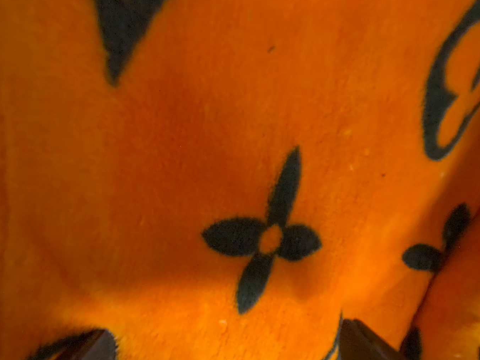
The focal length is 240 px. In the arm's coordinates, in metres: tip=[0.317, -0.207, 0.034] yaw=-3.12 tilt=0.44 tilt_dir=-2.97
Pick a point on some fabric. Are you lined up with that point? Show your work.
Fabric: pixel (203, 164)
Going straight down, the gripper lands at: (224, 314)
Offset right in the image: about -0.005 m
Offset up in the image: about 0.060 m
Image right, in the arm's axes = (cos(yaw), sin(yaw)) = (cos(-3.12), sin(-3.12)) = (-1.000, -0.022)
Image up, in the arm's axes = (-sin(yaw), cos(yaw)) = (0.022, -1.000)
Move = offset right * image right + offset up * image up = -0.005 * (-1.000, -0.022) + 0.060 * (0.022, -1.000) = (0.006, -0.060) m
Target = tip + move = (0.317, -0.207) + (0.006, -0.060) = (0.323, -0.267) m
Distance to move = sqrt(0.006^2 + (-0.060)^2) = 0.060 m
Lined up (within 0.02 m)? 0.060 >= 0.02, so no
